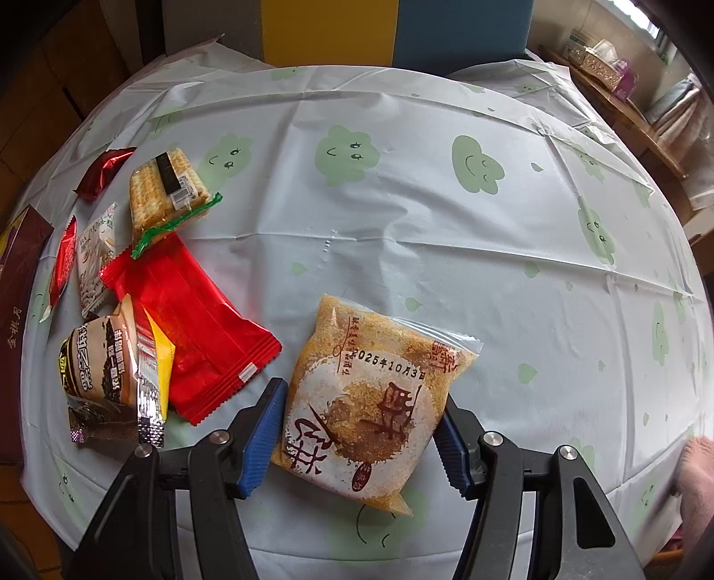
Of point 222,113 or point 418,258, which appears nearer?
point 418,258

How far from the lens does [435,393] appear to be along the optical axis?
94 mm

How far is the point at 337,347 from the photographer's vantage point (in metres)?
0.103

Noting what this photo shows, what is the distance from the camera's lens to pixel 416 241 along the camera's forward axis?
145 mm

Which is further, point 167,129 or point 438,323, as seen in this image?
point 167,129

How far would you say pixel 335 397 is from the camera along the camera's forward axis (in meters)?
0.097

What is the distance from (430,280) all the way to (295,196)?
0.305ft

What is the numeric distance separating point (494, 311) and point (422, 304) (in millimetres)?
41

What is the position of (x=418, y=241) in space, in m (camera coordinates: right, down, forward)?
(0.035, -0.039, 0.145)

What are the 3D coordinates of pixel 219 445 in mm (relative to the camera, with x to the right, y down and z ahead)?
(-41, 41, 69)

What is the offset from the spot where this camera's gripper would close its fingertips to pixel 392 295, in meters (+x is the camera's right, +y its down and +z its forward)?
(0.018, -0.045, 0.005)

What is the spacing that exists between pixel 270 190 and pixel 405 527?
20.0cm

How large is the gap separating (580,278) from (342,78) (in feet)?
0.925

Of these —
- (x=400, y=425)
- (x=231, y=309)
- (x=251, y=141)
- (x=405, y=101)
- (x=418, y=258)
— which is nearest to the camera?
(x=400, y=425)

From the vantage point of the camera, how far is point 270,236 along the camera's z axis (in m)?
0.143

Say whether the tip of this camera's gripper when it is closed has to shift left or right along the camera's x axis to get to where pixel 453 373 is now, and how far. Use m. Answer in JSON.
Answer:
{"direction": "right", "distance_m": 0.035}

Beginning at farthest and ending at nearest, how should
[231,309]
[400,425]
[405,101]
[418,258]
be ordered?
1. [405,101]
2. [418,258]
3. [231,309]
4. [400,425]

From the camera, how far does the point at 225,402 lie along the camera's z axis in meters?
0.115

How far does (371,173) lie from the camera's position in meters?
0.161

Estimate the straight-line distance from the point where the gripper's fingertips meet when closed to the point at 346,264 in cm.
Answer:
6.1

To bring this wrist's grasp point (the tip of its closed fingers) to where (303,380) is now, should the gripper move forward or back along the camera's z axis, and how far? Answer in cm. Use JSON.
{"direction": "back", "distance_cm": 2.8}

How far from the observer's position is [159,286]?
117mm

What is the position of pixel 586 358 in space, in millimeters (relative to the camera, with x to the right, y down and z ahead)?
(146, 30, 125)

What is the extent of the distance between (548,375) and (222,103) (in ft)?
1.136

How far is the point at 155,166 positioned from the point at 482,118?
0.919 feet

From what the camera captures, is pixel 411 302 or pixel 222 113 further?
pixel 222 113

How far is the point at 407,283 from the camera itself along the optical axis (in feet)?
0.450
